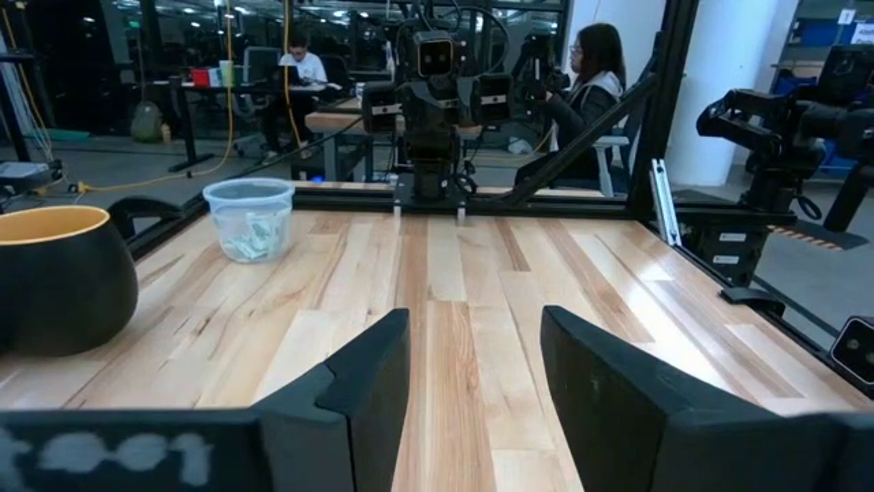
[request] how far in front of the tool tip is the dark cup, along the approach
Use inches. Digits only.
[reply] 8.3
[request] How much do the fingers need to go left or right to get in line with the dark cup in inches?
[reply] 11.6 left
